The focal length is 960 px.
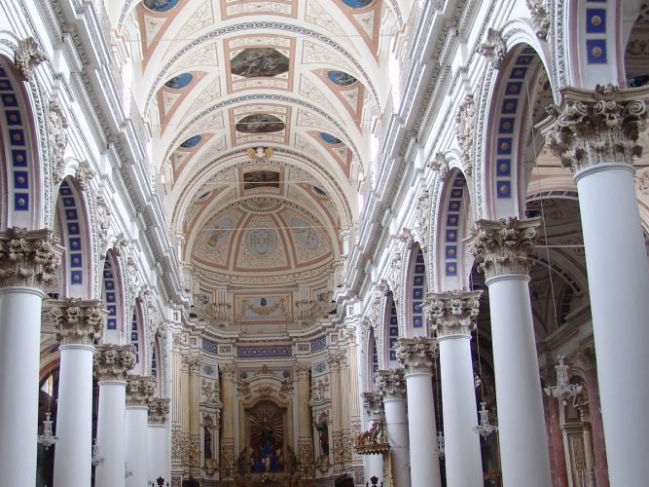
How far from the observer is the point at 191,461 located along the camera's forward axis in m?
36.2

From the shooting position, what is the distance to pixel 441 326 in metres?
17.7

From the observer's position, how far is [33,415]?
42.3 feet

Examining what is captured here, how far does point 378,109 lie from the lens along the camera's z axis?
26.0 metres

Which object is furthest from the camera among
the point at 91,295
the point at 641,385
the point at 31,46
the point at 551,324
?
the point at 551,324

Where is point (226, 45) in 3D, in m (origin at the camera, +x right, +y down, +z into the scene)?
(-2.81, -5.65, 27.16)

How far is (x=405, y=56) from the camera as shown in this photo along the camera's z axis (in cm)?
2138

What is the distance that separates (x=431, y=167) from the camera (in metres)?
18.1

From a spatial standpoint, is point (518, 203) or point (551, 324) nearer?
point (518, 203)

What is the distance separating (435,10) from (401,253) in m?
7.61

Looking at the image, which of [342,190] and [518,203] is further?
[342,190]

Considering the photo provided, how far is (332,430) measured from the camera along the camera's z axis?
37.9 meters

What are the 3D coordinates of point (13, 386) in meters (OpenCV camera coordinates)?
(-4.24, 1.94, 12.80)

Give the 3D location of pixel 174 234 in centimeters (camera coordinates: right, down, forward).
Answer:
(-556, -34, 3517)

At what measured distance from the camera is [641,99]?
1026 centimetres

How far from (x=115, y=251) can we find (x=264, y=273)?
71.8ft

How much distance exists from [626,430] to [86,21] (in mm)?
10566

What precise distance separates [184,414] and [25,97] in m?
24.4

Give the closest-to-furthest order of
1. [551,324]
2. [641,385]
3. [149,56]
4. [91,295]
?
[641,385]
[91,295]
[149,56]
[551,324]

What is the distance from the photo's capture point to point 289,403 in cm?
4036

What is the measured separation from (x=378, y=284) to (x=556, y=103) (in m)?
16.7

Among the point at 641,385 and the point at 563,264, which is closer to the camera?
the point at 641,385

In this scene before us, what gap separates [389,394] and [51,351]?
16.0 m
